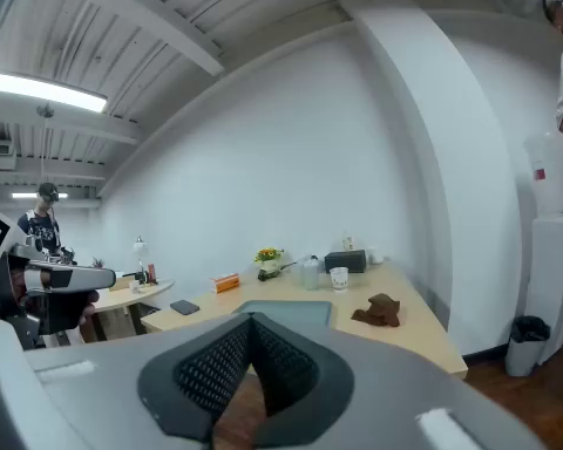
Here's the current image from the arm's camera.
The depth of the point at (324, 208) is 1.27m.
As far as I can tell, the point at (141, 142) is 1.84m from the camera.
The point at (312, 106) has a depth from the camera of 1.19m.
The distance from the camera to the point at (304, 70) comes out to 1.15m.
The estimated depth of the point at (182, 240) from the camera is 1.82m.
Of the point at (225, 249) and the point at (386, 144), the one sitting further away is the point at (225, 249).
